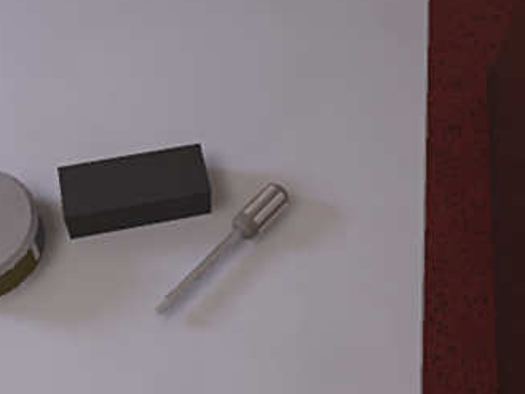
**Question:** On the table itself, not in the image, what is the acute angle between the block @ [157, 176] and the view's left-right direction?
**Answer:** around 14 deg

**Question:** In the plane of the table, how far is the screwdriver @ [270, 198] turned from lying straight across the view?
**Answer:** around 49 deg

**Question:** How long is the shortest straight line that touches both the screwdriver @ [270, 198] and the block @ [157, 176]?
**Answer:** around 18 millimeters

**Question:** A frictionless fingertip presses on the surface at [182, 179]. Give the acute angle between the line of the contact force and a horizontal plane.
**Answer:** around 90 deg

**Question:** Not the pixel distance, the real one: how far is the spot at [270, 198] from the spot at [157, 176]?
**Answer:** around 79 millimeters

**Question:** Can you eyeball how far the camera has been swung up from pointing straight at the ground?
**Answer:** around 31 deg

